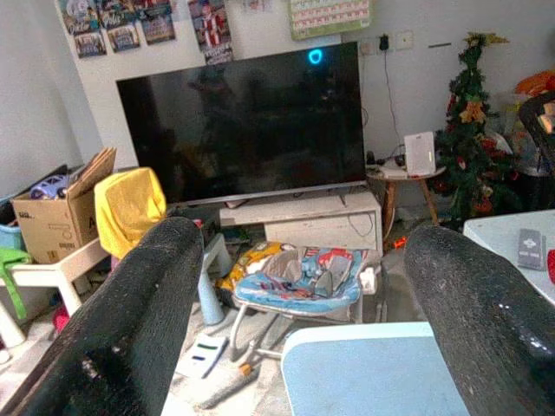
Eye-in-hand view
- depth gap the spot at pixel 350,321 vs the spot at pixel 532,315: 952 millimeters
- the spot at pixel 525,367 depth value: 59 millimeters
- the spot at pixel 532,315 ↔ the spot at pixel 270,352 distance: 1228 millimeters
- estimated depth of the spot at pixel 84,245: 1370 millimeters
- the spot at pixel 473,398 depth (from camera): 73 millimeters
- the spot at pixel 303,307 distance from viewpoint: 924 millimeters
